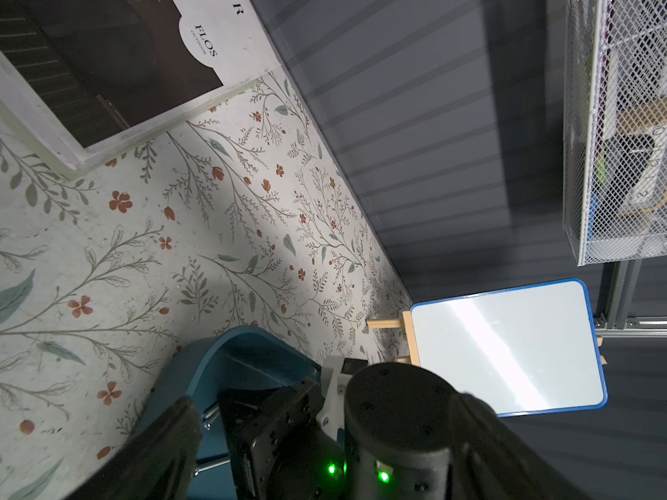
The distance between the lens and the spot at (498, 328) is 20 inches.
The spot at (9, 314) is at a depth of 6 inches.
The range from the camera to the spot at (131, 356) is 8 inches.
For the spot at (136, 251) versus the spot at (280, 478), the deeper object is the spot at (136, 251).
